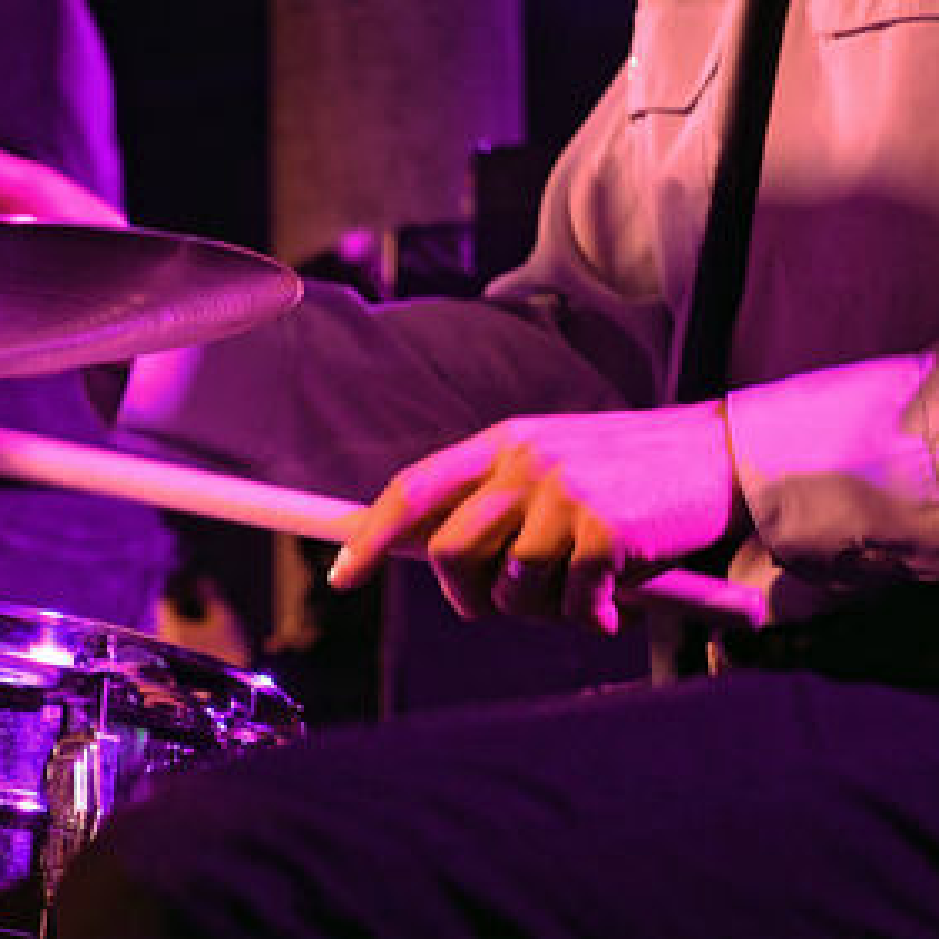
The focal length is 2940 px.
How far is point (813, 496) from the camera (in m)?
0.908
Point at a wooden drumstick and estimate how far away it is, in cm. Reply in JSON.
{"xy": [208, 492], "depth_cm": 119.0}
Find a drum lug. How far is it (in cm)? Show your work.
Location: (78, 783)
Endpoints: (45, 927), (105, 653)
Apparent span = √((105 - 45)² + (927 - 653)²) = 280 px
Real span ≈ 10.7 cm
Depth = focal length · real span / apparent span = 2940 · 10.7 / 280 = 112.3 cm
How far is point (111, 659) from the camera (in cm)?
113.6
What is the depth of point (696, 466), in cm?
91.6
